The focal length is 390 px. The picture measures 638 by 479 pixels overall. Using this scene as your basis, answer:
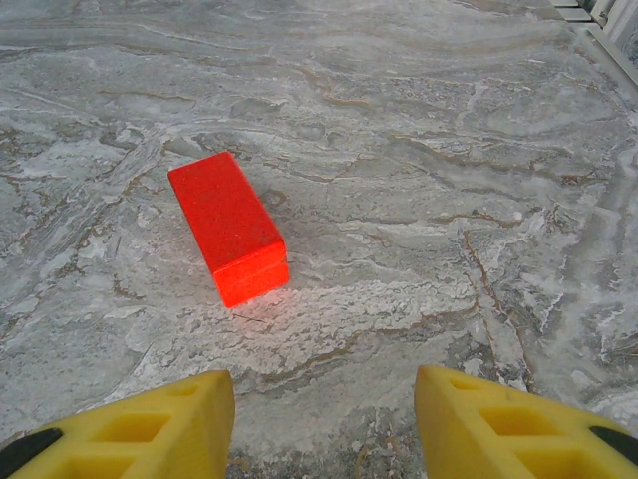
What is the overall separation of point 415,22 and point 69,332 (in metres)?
0.321

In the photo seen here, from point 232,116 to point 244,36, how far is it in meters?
0.101

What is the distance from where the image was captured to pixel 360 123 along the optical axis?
9.31 inches

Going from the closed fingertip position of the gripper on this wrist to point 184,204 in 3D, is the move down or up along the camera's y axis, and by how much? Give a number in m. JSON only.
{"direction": "up", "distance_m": 0.050}

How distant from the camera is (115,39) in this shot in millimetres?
297

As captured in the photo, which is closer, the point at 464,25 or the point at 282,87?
the point at 282,87

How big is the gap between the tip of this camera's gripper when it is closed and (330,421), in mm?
53

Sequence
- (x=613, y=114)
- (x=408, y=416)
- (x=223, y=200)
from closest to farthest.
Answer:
(x=408, y=416) < (x=223, y=200) < (x=613, y=114)

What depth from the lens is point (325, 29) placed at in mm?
307

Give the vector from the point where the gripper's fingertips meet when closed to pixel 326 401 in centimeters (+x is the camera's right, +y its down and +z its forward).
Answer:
(0.1, 2.3, 4.8)

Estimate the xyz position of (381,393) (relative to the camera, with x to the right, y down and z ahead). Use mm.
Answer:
(22, 57, 143)

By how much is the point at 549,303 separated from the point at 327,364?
0.323 feet

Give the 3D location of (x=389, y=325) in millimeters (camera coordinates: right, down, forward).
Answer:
(28, 35, 159)

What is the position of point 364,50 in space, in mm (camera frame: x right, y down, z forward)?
(33, -140, 287)

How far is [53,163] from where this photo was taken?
215 millimetres

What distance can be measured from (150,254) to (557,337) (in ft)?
0.586

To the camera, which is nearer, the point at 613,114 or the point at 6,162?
the point at 6,162

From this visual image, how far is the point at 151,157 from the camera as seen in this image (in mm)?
218

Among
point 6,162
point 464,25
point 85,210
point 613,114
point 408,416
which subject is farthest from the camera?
point 464,25

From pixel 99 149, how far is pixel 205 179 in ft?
0.326

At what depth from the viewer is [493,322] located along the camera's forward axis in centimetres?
15.9

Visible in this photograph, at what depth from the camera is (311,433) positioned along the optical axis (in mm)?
135

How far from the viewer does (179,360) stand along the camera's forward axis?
0.150 meters

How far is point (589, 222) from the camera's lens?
191mm

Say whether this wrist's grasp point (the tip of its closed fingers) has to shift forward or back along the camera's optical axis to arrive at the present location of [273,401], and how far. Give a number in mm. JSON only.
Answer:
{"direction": "forward", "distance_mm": 48}

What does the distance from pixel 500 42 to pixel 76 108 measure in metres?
0.306

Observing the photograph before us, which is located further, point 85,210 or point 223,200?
point 85,210
